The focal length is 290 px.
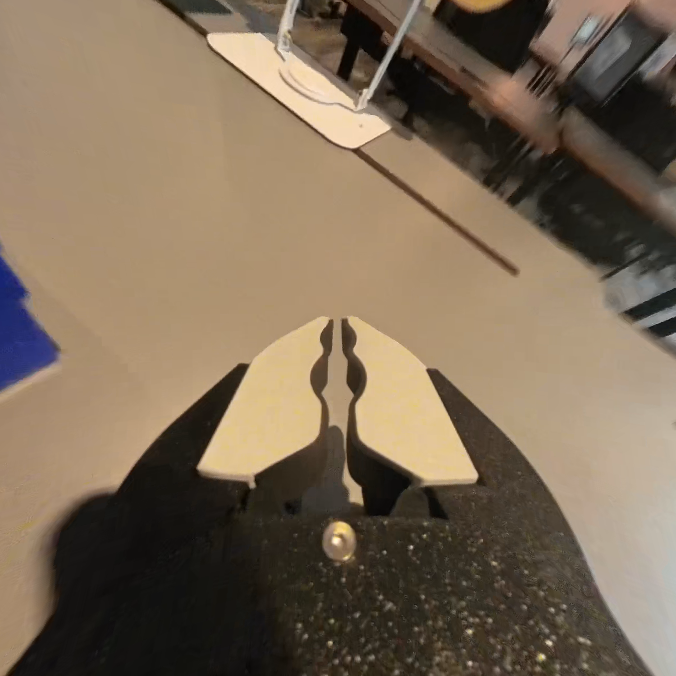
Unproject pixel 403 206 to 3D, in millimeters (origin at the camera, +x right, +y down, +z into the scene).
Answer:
(78, -156, 346)

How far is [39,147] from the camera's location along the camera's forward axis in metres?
0.198

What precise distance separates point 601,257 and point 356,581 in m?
2.261

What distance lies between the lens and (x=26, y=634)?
0.343 feet

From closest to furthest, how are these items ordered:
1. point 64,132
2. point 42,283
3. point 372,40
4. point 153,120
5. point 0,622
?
point 0,622 → point 42,283 → point 64,132 → point 153,120 → point 372,40

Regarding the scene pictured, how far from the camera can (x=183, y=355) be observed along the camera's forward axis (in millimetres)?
170

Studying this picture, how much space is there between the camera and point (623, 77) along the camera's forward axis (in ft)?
4.817

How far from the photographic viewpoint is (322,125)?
0.360m

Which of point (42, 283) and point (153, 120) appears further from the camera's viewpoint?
point (153, 120)

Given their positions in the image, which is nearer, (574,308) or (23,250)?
(23,250)

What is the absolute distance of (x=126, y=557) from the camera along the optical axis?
0.049 m

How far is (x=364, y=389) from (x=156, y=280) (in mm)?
168

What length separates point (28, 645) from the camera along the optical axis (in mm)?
104

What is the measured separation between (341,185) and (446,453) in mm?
317

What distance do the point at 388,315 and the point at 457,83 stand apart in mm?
1492

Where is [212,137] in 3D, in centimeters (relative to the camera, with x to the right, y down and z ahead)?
(-11.9, -18.9, 27.3)

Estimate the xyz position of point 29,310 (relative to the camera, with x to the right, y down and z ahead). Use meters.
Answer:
(-0.162, -0.014, 0.151)

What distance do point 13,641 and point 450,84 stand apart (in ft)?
6.258

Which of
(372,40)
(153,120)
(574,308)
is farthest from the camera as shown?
(372,40)

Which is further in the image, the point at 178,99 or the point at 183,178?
the point at 178,99

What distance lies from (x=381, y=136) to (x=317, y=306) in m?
0.338

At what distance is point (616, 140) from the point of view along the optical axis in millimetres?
1615

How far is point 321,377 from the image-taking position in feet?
0.339
